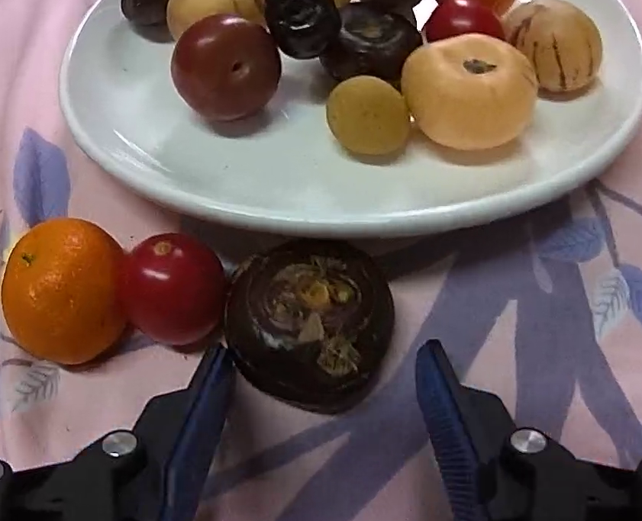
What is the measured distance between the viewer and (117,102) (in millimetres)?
176

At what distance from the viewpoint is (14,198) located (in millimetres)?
161

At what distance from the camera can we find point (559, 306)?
12.9cm

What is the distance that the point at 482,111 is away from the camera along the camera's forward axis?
0.444 feet

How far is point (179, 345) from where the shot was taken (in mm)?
136

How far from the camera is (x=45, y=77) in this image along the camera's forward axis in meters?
0.214

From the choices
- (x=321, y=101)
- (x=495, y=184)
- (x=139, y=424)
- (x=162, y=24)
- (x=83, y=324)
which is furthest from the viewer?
(x=162, y=24)

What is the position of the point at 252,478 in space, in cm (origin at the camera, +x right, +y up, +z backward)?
(-1.8, -5.8, -11.4)

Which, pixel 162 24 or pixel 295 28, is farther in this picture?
pixel 162 24

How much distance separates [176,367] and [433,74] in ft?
0.397

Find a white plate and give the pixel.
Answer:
[117, 148]

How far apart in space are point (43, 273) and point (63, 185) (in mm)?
72

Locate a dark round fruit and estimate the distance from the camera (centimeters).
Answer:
(308, 323), 11.1 centimeters

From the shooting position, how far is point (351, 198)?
14.8 centimetres

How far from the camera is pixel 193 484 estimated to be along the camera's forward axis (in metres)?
0.081

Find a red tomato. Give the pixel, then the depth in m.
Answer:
(171,289), 0.117 m

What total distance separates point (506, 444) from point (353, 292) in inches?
2.16

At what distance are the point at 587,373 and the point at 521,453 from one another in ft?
0.209

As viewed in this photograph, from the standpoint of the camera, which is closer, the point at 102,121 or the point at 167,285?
the point at 167,285

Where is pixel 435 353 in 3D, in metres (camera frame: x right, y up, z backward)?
(0.027, -0.023, -0.109)
